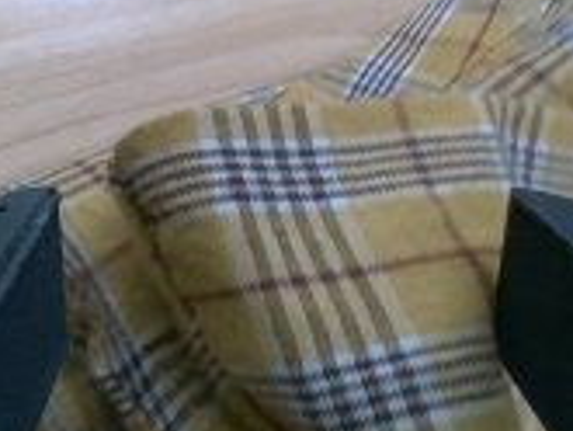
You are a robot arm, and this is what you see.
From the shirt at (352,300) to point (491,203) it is 0.032 meters.
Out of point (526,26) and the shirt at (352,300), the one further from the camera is point (526,26).
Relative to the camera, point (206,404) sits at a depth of 0.117 meters.
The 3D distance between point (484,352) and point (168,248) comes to 0.044 meters.
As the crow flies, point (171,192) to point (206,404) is 0.036 meters.
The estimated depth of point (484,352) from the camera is 0.102 meters.
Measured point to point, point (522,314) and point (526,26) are 0.139 meters apart.
